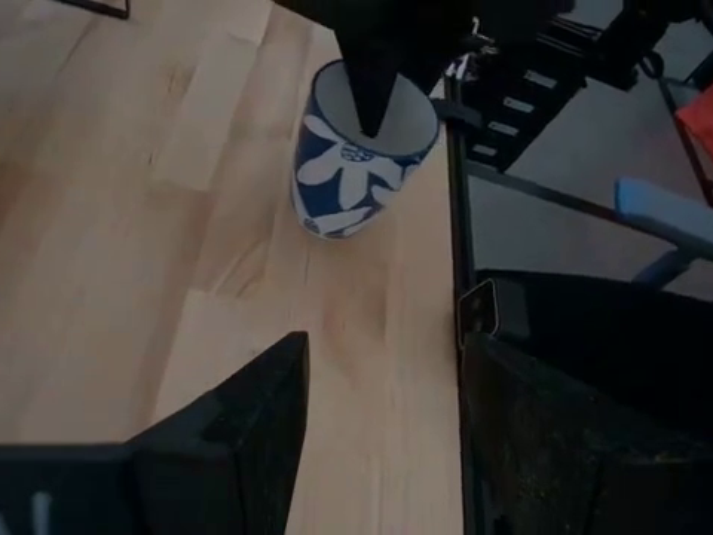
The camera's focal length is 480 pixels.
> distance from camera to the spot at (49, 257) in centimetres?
29.1 cm from the camera.
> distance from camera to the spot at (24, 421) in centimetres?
24.5 cm from the camera.
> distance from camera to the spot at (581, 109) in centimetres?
258.5 cm from the camera.
